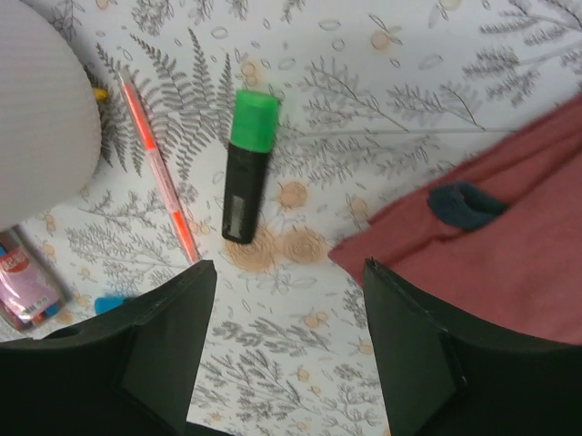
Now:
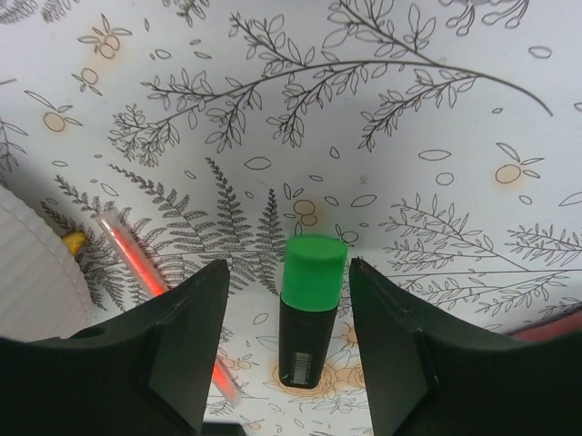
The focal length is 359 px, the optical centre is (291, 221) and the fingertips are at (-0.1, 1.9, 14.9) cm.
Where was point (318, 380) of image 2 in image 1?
[252, 238]
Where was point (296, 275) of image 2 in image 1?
[236, 117]
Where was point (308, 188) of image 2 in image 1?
[251, 53]
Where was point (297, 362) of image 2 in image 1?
[234, 209]
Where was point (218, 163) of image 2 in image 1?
[195, 33]
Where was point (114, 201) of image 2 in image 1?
[129, 64]
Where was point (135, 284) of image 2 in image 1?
[135, 141]
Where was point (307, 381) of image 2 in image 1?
[241, 234]
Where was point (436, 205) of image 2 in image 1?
[335, 68]
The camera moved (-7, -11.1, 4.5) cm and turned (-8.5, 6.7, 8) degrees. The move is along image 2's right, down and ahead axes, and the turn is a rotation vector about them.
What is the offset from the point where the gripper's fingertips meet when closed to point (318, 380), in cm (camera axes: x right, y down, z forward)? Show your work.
Same point in image 1: (252, 238)
Lens distortion: small
Without the rotation = (252, 238) rotated by (8.5, -6.7, -8) degrees = (208, 193)
Parallax in y = 193 − 380 = -187 px
Pixels from centre = 193 − 221 = -28 px
Depth = (focal length × move down − pixels from centre × move ahead) / parallax = (359 × (-11.1) − (-28) × 4.5) / (-187) = (-3984.9 − (-126)) / (-187) = -3858.9 / (-187) = 20.6 cm
Right of the camera = (x − centre x) × depth / focal length = (318 − 291) × 20.6 / 359 = 1.5 cm
Down from the camera = (y − centre y) × depth / focal length = (380 − 221) × 20.6 / 359 = 9.1 cm
Offset = (right, down, depth) − fingertips = (1.5, 9.1, 20.6) − (-0.1, 1.9, 14.9) = (1.6, 7.2, 5.7) cm
If I closed now, would that point be between the fingertips? no
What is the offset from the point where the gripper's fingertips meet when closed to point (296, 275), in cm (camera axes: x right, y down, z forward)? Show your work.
Same point in image 1: (236, 117)
Lens distortion: small
Without the rotation = (236, 117) rotated by (8.5, -6.7, -8) degrees = (168, 65)
Parallax in y = 65 − 275 = -210 px
Pixels from centre = 65 − 221 = -156 px
Depth = (focal length × move down − pixels from centre × move ahead) / parallax = (359 × (-11.1) − (-156) × 4.5) / (-210) = (-3984.9 − (-702)) / (-210) = -3282.9 / (-210) = 15.6 cm
Right of the camera = (x − centre x) × depth / focal length = (296 − 291) × 15.6 / 359 = 0.2 cm
Down from the camera = (y − centre y) × depth / focal length = (275 − 221) × 15.6 / 359 = 2.3 cm
Offset = (right, down, depth) − fingertips = (0.2, 2.3, 15.6) − (-0.1, 1.9, 14.9) = (0.3, 0.4, 0.7) cm
If I closed now, would that point be between the fingertips? yes
